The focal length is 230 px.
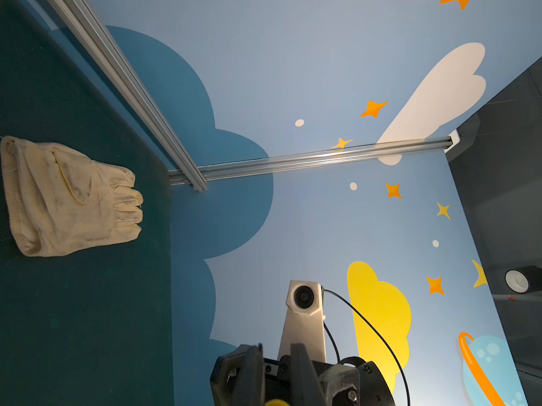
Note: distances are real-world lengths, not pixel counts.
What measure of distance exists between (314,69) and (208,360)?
0.668 m

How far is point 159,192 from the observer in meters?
0.598

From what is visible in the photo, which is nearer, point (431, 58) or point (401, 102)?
point (431, 58)

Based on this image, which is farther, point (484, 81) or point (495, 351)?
point (495, 351)

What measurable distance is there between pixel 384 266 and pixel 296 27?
22.73 inches

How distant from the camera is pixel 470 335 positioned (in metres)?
0.576

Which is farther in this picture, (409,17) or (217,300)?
(217,300)

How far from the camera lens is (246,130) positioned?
1.870 feet

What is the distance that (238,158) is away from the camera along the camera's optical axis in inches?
26.70

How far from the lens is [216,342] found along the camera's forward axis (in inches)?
22.73

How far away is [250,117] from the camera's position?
0.534m

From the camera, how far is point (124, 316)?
0.403 metres

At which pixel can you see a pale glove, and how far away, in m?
(69, 197), 0.320 m

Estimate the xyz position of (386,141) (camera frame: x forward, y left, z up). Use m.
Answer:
(0.692, -0.354, 0.173)

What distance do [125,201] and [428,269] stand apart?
0.772 m

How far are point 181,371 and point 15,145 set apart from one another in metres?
0.540

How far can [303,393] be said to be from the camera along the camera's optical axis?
0.206 ft

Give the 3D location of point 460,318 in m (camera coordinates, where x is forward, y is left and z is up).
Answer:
(0.589, -0.530, -0.302)
